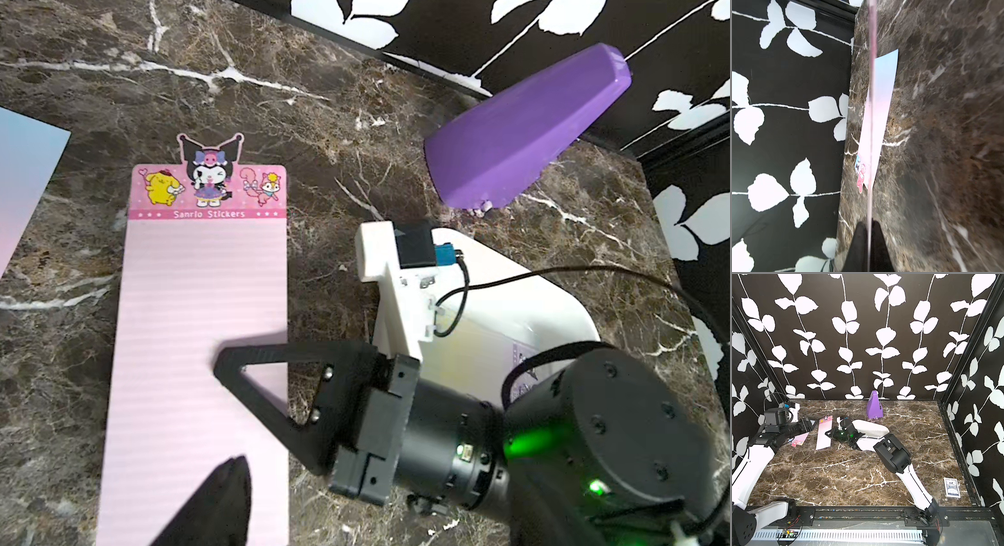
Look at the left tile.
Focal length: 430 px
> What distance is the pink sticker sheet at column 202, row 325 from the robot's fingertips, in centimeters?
around 22.1 cm
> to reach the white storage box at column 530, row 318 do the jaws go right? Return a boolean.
true
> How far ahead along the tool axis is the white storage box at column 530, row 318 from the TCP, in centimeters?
around 30.5 cm
